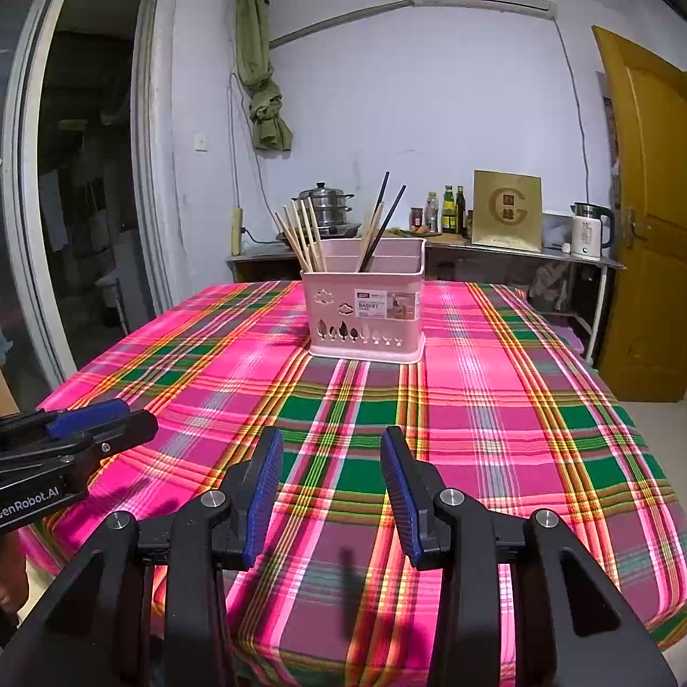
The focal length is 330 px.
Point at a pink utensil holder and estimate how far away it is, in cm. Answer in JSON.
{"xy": [362, 316], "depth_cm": 38.0}
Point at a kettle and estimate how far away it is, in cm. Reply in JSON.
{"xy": [588, 228], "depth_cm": 91.6}
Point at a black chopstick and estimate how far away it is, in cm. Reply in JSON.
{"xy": [368, 256], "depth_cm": 38.2}
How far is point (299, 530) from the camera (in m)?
0.19
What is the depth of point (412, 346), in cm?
37.8
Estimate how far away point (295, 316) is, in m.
0.56
